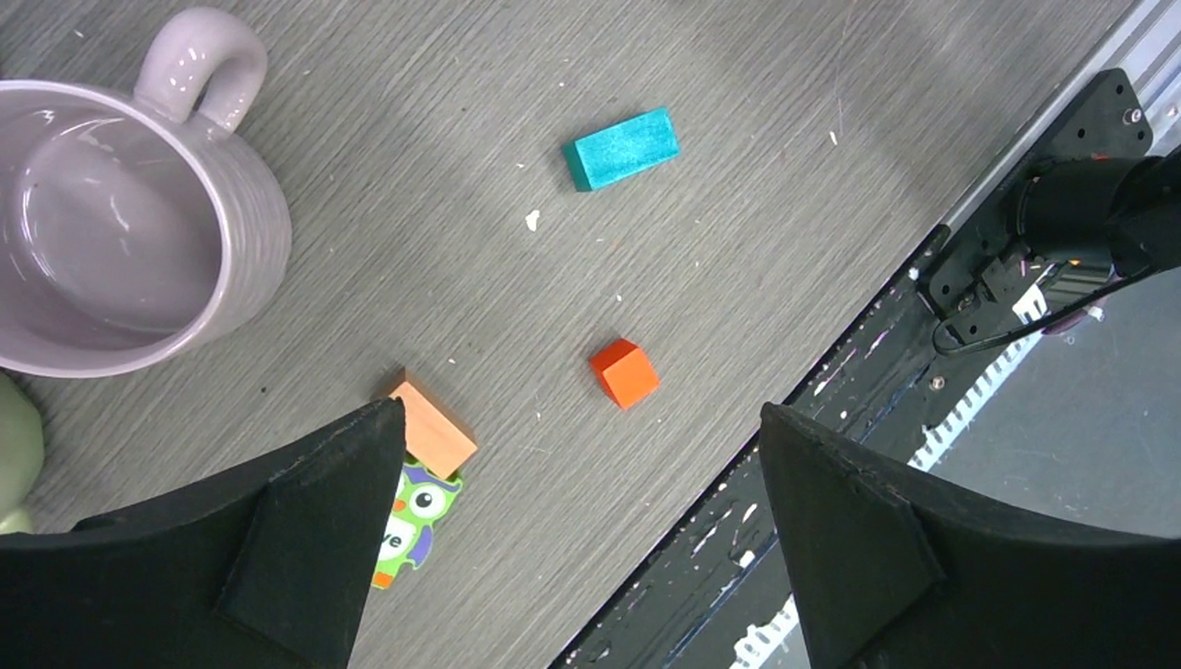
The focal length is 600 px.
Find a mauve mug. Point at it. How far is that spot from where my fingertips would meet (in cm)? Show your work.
Where the fingertips would meet: pixel (580, 410), depth ~ 14.9 cm
Mauve mug: pixel (145, 223), depth ~ 25.7 cm
Forward = object depth - fingertip depth = 25.7 - 14.9 = 10.8 cm
Right of the fingertips ~ -18.9 cm
Down from the fingertips ~ -6.7 cm
Straight-line distance = sqrt(forward**2 + right**2 + down**2) = sqrt(10.8**2 + (-18.9)**2 + (-6.7)**2) = 22.8 cm
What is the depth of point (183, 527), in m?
0.070
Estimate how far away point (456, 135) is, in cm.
28.7
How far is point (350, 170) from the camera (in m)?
0.276
